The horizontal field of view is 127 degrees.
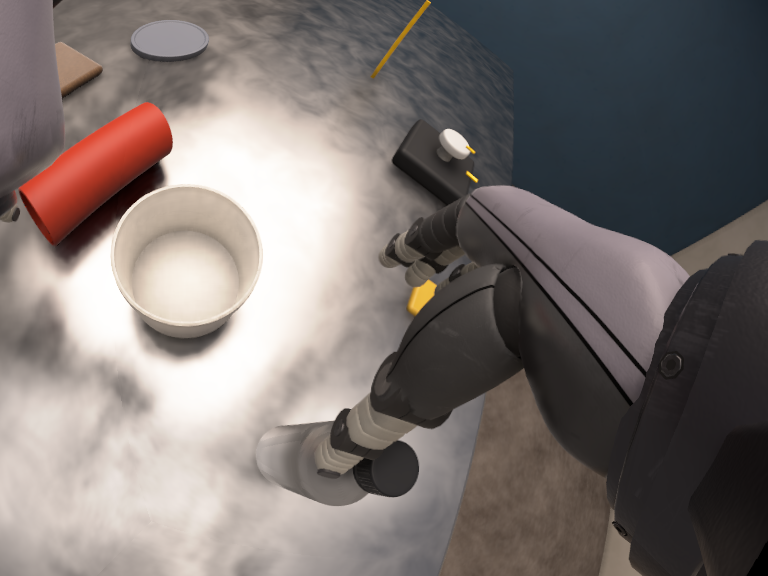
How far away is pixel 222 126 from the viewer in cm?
33.5

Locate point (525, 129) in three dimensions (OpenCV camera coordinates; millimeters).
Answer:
(1073, -1202, 2279)

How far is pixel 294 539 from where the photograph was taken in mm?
216

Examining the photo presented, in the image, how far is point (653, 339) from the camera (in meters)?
0.041

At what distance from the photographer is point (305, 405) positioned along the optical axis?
0.271 m

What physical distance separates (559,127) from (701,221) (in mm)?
1646

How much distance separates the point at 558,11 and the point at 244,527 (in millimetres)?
2661

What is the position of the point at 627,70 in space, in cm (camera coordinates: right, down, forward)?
(166.3, -148.5, 160.9)

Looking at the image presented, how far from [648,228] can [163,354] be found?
11.250 feet

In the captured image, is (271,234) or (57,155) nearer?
(57,155)

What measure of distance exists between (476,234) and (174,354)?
240 millimetres

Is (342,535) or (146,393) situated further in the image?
(342,535)

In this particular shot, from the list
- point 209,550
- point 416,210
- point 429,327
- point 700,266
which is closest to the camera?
point 429,327

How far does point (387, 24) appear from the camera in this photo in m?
0.723

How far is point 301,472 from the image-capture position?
15.6 cm

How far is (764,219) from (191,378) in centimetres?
373.8

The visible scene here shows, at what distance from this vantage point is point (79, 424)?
167 mm

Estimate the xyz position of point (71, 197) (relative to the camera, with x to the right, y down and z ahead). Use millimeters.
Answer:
(-236, -68, 178)

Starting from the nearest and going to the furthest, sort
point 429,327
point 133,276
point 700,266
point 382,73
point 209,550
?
1. point 429,327
2. point 209,550
3. point 133,276
4. point 382,73
5. point 700,266

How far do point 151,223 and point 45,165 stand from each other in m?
0.238

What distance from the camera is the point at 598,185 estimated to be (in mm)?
2374

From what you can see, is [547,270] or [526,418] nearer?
[547,270]

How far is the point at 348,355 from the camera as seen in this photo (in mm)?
312
